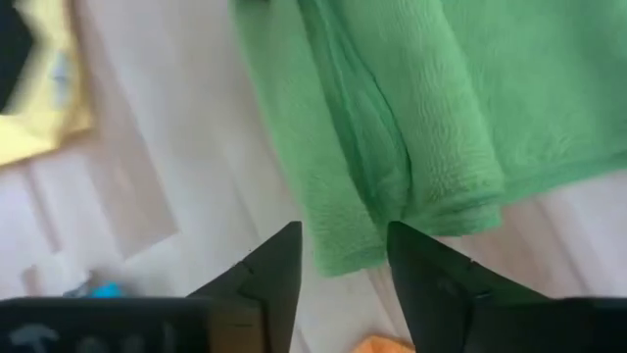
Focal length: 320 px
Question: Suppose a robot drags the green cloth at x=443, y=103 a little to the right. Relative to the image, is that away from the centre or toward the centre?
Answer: away from the centre

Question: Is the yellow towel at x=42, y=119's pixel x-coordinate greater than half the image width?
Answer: no

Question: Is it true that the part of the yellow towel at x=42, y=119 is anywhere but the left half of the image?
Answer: no

